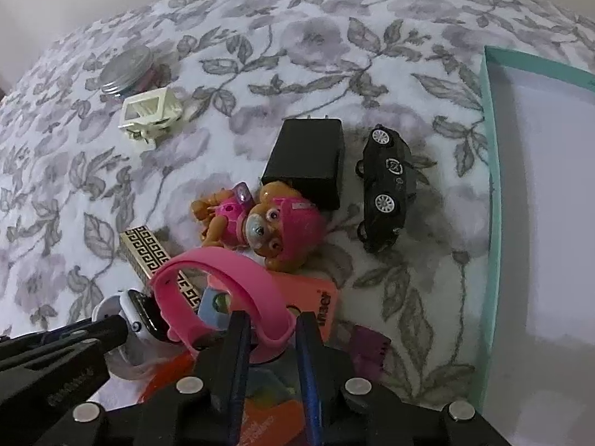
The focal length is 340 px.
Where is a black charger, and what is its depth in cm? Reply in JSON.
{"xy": [310, 162], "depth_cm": 18.2}
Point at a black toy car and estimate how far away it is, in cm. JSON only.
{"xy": [388, 187], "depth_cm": 16.1}
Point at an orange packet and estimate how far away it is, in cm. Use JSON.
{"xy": [263, 428], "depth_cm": 13.2}
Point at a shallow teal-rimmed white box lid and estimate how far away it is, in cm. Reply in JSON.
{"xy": [498, 196], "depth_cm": 14.2}
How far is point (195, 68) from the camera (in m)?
0.315
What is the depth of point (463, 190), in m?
0.178
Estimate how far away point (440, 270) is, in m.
0.163
